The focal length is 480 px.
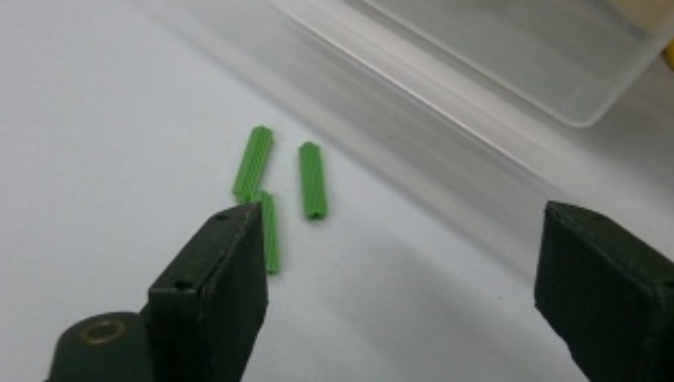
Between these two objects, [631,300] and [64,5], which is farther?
[64,5]

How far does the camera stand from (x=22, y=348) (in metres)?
0.127

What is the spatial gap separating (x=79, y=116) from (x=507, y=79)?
0.144 m

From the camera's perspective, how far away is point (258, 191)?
0.480 ft

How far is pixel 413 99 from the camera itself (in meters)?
0.161

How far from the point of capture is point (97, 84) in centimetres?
16.5

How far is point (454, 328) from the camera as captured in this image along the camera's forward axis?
12.7 centimetres

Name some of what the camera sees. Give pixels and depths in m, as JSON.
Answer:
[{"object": "open drawer", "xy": [555, 18], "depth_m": 0.177}]

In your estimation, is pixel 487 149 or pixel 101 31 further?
pixel 101 31

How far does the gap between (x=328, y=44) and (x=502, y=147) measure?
71 mm

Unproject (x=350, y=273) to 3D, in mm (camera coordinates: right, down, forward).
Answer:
(4, 24, 135)

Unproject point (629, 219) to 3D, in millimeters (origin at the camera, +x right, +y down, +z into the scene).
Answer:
(91, 9, 141)

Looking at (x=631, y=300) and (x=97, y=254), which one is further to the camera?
(x=97, y=254)

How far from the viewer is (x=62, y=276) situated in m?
0.135

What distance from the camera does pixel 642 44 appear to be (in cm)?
17.0

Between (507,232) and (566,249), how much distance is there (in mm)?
55

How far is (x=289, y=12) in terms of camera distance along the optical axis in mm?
179
